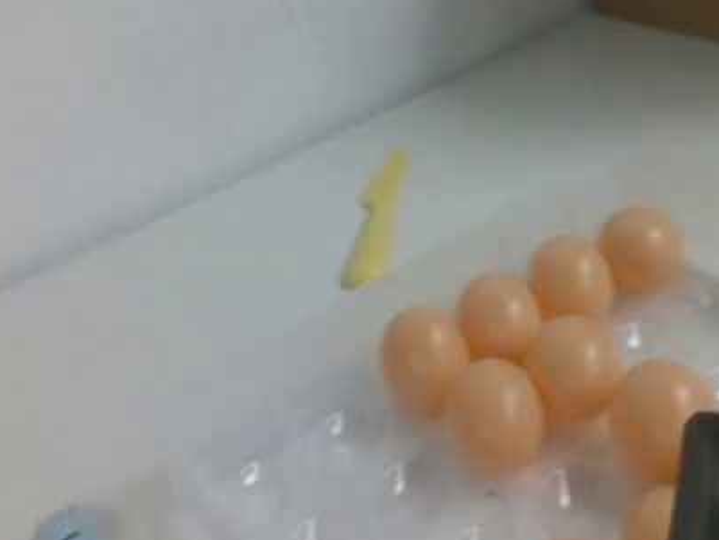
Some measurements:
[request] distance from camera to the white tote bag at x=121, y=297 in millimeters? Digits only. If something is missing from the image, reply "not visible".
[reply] not visible
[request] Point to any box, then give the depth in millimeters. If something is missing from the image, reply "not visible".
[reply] x=321, y=522, 506 mm
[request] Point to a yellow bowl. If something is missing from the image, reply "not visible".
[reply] not visible
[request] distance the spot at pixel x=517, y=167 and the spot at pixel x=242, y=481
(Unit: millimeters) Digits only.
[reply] 327
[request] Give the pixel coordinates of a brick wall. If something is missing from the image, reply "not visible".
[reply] not visible
